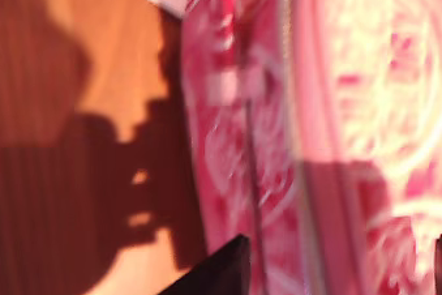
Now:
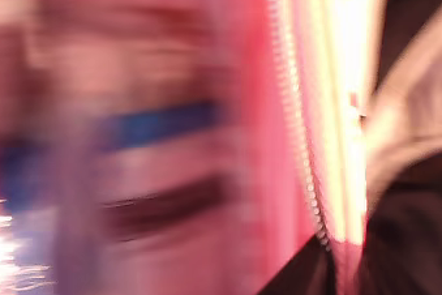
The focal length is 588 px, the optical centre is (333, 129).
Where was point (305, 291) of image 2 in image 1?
on the gripper
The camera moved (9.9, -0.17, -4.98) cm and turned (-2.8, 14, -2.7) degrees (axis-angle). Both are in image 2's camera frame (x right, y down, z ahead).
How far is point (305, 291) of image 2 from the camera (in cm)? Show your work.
Match in image 1: it moves with the camera, so can't triangulate
Depth ~ 10.1 cm
